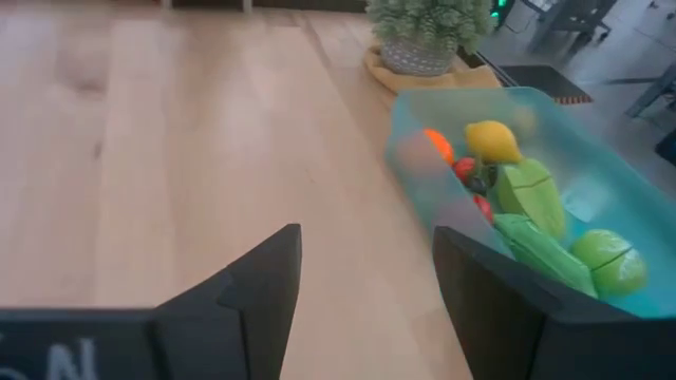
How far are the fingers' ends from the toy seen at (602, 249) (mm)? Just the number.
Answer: 255
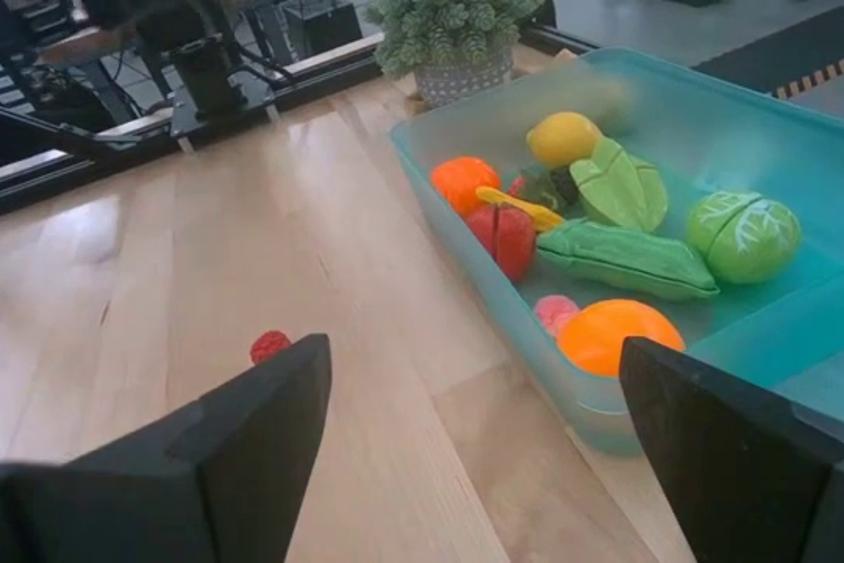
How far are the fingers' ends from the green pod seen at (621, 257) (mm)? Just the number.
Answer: 184
